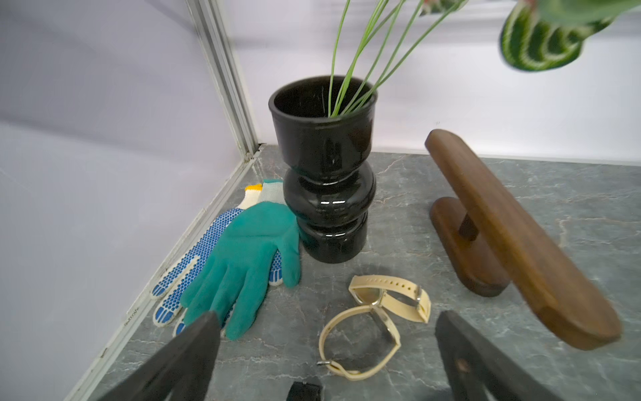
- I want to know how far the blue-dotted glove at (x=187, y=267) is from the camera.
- 28.8 centimeters
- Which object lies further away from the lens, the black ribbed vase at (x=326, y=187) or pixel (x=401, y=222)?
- pixel (x=401, y=222)
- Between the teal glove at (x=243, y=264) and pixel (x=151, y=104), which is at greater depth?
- pixel (x=151, y=104)
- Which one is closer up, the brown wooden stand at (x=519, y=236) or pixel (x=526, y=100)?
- the brown wooden stand at (x=519, y=236)
